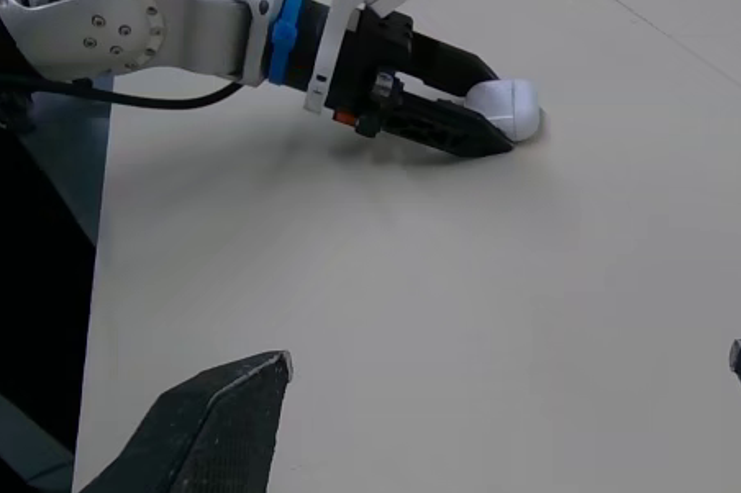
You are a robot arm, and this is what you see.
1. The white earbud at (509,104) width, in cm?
4.2 centimeters
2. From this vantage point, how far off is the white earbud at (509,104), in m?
About 0.377 meters from the camera.
